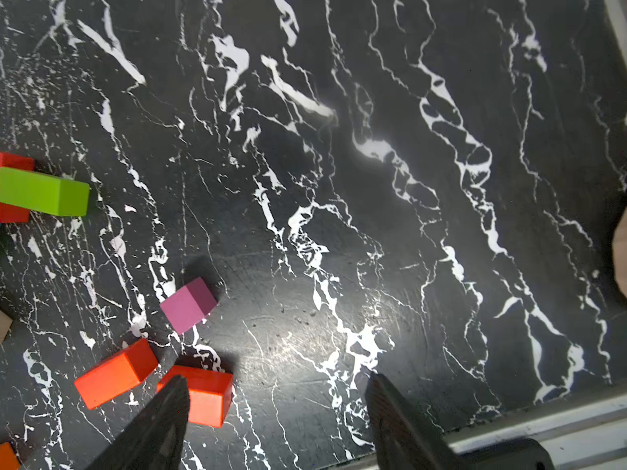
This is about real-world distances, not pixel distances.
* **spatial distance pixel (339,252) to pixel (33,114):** 12.4 in.
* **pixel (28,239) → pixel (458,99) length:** 16.1 in.
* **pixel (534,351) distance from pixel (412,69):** 9.2 in.
